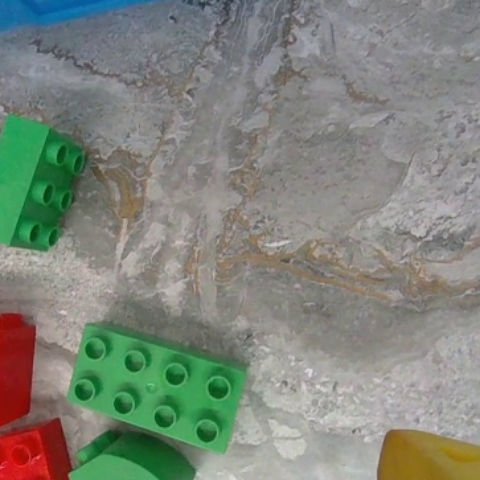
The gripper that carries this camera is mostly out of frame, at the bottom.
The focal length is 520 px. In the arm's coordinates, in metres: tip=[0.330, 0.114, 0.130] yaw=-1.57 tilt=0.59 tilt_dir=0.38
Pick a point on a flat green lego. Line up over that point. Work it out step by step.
Flat green lego: at (158, 389)
Spot straight below the gripper: (237, 387)
Offset right in the image ~ -0.029 m
Offset up in the image ~ -0.001 m
Image right, in the arm's axes = (cos(yaw), sin(yaw)) = (cos(-1.57), sin(-1.57)) = (0.001, -1.000)
Image up, in the arm's axes = (-sin(yaw), cos(yaw)) = (1.000, 0.001)
Move = offset right * image right + offset up * image up = -0.029 * (0.001, -1.000) + (-0.001) * (1.000, 0.001) = (-0.001, 0.029) m
Target = tip + move = (0.330, 0.114) + (-0.001, 0.029) = (0.329, 0.143) m
Distance to move = sqrt((-0.001)**2 + 0.029**2) = 0.029 m
Lined up before moving (within 0.02 m)? 0.029 >= 0.02, so no
